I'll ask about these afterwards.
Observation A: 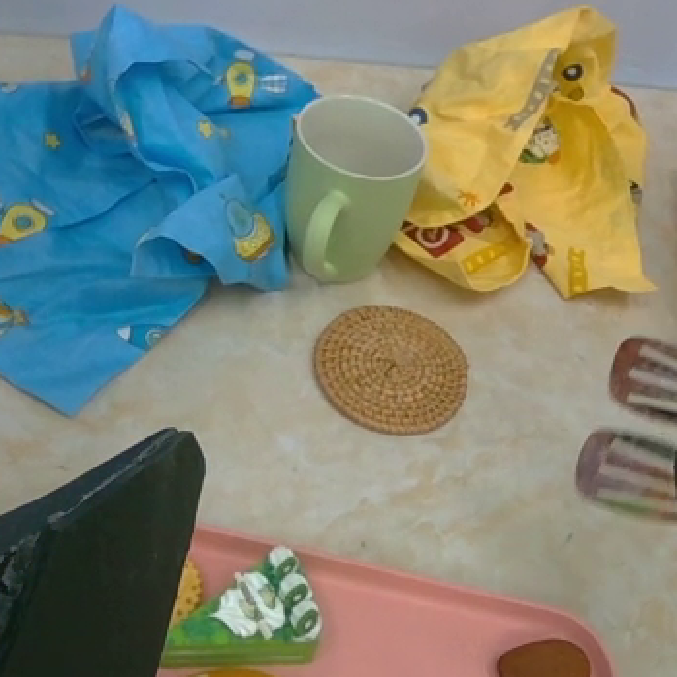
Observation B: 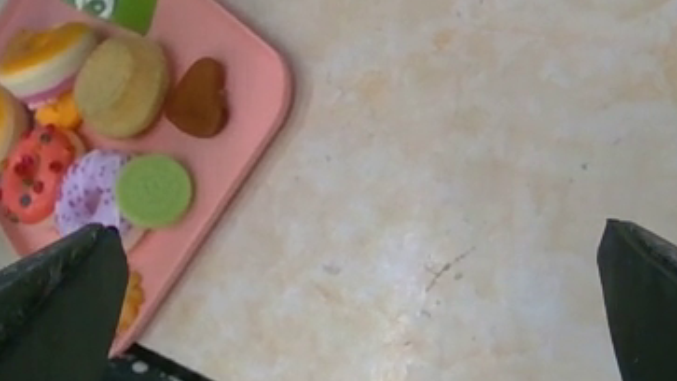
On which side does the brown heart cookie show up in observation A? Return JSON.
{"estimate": "right"}
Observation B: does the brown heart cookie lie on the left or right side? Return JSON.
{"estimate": "left"}
